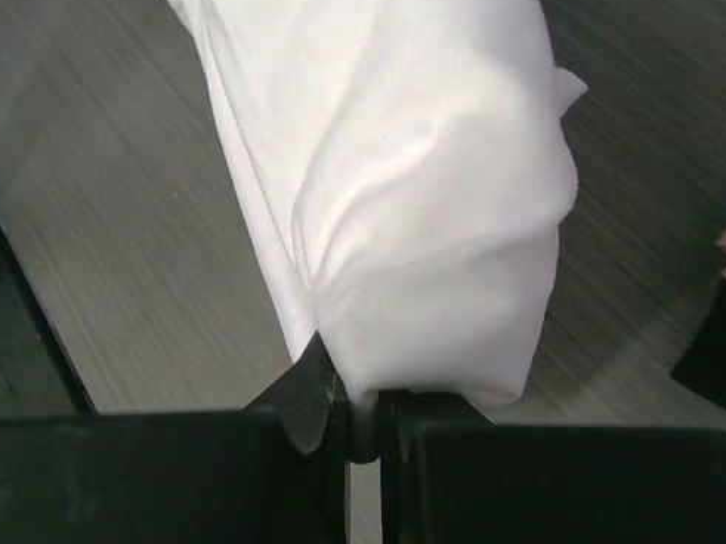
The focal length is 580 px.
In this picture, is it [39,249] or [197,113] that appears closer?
[197,113]

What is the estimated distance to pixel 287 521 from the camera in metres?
0.052

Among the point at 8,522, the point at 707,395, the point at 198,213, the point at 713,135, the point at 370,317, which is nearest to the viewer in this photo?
the point at 8,522

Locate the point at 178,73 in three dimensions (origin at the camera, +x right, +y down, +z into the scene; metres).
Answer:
(-0.139, -0.150, 0.437)

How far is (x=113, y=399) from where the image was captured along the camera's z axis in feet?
1.498

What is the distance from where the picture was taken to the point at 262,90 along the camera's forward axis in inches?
4.97

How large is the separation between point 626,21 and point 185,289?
0.324 metres

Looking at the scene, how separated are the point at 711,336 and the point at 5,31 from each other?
659 mm

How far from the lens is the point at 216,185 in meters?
0.409

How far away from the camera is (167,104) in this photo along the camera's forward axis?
17.37 inches

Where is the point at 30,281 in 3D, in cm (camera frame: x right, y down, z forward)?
(-31.0, 0.9, 54.5)

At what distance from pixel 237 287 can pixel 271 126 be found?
28.1 cm

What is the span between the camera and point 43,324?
20.50 inches

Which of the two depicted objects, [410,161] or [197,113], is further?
[197,113]

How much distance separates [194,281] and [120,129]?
154 millimetres

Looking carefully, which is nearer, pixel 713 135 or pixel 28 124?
pixel 713 135

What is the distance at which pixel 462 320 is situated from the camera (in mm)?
92

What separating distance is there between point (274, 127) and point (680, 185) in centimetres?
21.1

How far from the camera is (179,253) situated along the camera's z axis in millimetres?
425

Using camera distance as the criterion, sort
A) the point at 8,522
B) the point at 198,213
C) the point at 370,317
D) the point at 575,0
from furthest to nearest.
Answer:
the point at 198,213 > the point at 575,0 > the point at 370,317 > the point at 8,522

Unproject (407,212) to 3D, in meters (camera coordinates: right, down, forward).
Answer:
(0.008, -0.010, 0.100)

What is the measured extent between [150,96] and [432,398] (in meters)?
0.432

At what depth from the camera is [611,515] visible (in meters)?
0.031
